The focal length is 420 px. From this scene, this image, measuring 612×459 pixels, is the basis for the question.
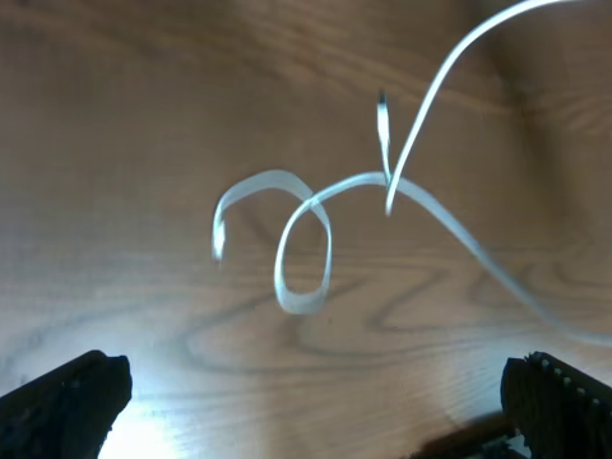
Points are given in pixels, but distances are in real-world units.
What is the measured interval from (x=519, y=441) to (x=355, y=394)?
0.796ft

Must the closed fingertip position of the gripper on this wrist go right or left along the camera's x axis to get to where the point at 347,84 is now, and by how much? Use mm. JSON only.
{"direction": "right", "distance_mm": 37}

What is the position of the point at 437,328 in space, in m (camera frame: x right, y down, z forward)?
(0.147, 0.110, 0.455)

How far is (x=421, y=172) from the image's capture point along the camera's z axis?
432 millimetres

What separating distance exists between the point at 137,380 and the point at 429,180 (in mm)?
331

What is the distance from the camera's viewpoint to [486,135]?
1.567 feet

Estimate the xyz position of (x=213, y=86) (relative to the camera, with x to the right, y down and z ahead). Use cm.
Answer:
(-7.2, -11.3, 32.7)

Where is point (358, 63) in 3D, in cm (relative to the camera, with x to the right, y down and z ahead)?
(5.0, -15.7, 38.9)

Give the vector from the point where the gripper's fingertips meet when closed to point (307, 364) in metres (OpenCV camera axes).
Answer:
(0.000, 0.089, 0.284)

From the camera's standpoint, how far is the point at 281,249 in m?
0.362

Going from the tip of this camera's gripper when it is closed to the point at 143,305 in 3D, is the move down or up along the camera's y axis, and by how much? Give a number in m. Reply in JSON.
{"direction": "down", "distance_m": 0.023}

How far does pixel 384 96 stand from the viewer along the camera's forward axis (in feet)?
1.329

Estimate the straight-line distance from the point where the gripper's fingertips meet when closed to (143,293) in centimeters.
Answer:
24.8

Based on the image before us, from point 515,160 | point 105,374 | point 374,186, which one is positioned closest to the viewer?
point 105,374

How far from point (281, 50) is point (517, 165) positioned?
33.0 cm

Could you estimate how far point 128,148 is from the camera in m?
0.301

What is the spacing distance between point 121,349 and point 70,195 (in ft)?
0.379

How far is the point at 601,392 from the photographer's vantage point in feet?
0.234

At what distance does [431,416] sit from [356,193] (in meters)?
0.268

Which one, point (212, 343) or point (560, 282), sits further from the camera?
point (560, 282)

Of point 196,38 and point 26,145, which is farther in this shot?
point 196,38

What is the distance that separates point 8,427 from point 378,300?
370mm

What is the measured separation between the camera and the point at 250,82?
341 millimetres

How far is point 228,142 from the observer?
33.5cm

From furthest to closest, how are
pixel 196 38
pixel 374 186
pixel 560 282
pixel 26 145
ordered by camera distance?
pixel 560 282 > pixel 374 186 > pixel 196 38 > pixel 26 145

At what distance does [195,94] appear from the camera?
32.1 cm
